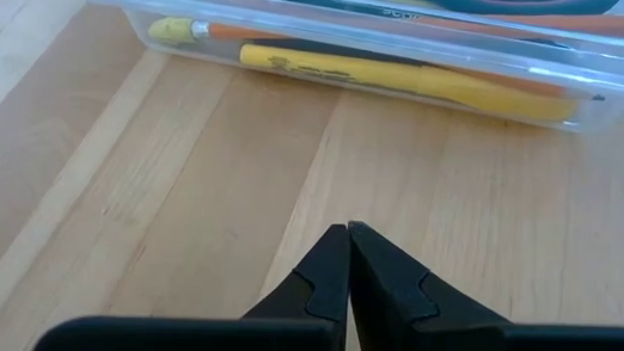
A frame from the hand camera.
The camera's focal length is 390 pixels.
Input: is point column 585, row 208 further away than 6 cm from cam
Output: yes
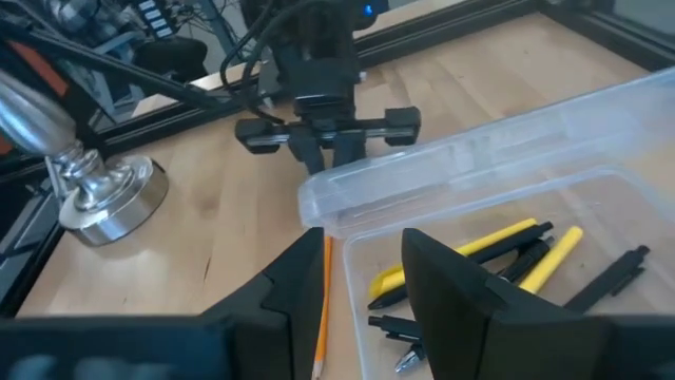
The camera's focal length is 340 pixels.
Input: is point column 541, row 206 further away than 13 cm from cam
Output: yes
